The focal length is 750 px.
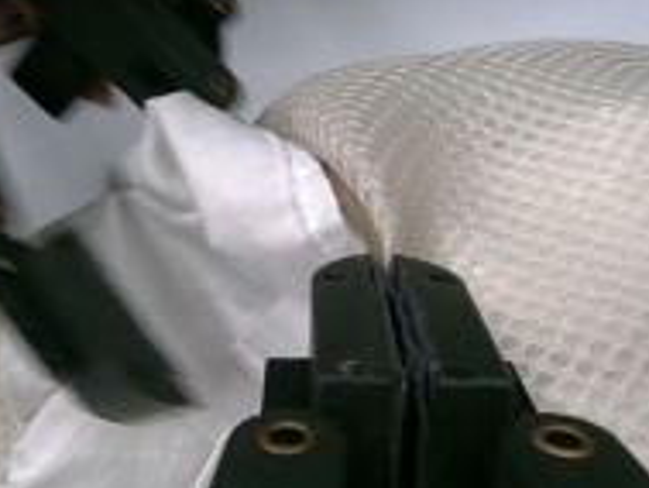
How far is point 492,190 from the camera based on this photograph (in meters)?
0.204

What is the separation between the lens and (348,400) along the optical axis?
0.077m

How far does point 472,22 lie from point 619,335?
15.8 centimetres

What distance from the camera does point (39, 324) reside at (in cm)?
11.4

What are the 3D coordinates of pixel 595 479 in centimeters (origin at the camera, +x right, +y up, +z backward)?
(2.4, -2.1, -6.5)

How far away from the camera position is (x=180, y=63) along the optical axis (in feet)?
0.538

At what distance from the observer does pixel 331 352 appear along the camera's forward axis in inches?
3.22

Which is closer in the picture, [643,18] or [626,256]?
[626,256]

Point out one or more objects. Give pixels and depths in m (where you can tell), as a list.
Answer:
- mesh bag [643, 194]
- white garment [214, 194]: 0.166 m

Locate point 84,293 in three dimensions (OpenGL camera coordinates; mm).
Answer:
(-37, -8, -115)

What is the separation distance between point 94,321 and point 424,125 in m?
0.113

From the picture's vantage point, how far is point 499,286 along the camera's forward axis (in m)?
0.196

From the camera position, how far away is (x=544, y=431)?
7.2 centimetres

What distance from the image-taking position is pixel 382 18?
308mm

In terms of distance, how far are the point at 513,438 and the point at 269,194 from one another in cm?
10.0

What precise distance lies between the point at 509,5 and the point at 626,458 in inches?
10.65

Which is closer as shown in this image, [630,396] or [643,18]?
[630,396]
